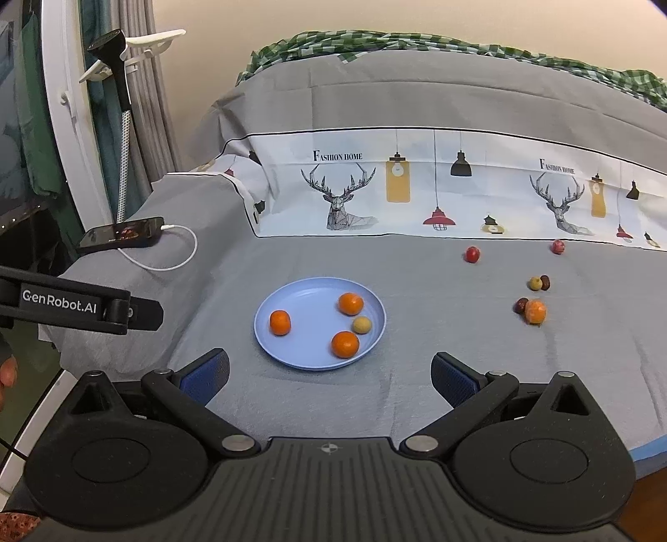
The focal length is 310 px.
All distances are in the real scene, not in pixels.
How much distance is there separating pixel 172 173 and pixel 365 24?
0.70 m

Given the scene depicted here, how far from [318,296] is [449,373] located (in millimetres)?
419

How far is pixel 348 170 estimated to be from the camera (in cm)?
76.3

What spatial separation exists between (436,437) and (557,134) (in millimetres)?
901

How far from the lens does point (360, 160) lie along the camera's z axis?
75.1cm

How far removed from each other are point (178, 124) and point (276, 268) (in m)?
0.83

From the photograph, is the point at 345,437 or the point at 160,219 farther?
the point at 160,219

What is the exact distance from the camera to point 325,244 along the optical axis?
679 mm

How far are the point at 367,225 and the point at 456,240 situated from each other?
0.21m

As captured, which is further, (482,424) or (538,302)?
(538,302)

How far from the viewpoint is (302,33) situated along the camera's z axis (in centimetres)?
72.8

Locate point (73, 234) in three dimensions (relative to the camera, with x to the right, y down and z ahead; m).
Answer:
(-1.313, -0.233, 1.177)

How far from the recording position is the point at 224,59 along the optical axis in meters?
0.82

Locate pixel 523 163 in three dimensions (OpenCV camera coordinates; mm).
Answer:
(500, -301, 658)

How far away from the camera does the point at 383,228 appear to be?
2.334ft

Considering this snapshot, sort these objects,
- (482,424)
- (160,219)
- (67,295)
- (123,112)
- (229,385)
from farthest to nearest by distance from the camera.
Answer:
1. (123,112)
2. (160,219)
3. (229,385)
4. (67,295)
5. (482,424)

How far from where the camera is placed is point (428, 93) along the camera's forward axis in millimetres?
653

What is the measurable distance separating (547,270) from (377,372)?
0.43m

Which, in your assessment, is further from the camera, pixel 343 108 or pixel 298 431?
pixel 343 108

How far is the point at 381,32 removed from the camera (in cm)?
68.2

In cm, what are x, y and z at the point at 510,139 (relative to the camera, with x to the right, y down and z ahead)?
(46.1, -35.8, 64.6)

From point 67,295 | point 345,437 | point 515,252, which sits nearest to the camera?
point 67,295

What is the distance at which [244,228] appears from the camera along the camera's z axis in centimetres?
68.2
